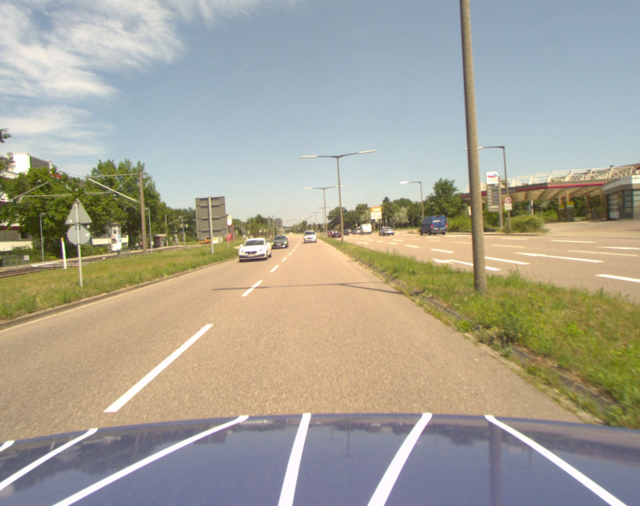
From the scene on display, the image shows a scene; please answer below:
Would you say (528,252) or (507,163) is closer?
(528,252)

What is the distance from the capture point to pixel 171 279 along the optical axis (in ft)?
47.2

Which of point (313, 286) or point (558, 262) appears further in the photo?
point (558, 262)

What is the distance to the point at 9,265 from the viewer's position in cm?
2593

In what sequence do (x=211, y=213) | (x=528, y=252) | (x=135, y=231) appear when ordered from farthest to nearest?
(x=135, y=231) → (x=211, y=213) → (x=528, y=252)

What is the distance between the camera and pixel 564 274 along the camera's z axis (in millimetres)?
10619

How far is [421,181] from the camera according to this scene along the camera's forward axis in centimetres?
6105

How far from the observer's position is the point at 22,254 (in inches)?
1281

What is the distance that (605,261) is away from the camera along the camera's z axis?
1273 cm

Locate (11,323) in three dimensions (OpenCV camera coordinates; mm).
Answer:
(-6097, 1371, 6882)

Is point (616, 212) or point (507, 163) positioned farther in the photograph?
point (616, 212)

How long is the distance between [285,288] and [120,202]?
5508cm

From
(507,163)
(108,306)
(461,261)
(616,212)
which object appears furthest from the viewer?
(616,212)

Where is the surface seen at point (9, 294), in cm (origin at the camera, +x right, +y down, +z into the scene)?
(-936, 124, 1045)

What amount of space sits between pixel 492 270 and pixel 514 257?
4.34m

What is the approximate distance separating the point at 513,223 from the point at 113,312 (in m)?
37.9

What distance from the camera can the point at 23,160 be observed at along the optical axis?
168ft

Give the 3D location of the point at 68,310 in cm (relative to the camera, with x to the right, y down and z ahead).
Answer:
(-605, 137, 842)

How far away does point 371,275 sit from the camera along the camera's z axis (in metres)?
13.0

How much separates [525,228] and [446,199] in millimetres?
29722

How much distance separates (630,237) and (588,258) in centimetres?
1237

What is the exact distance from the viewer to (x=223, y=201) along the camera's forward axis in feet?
92.2

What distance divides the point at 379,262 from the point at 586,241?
47.1 feet
